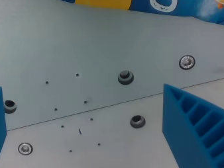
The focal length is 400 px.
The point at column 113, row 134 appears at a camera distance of 48.0 centimetres.
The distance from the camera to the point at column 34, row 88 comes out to 44.7 centimetres.
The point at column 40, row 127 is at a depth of 46.8 centimetres.
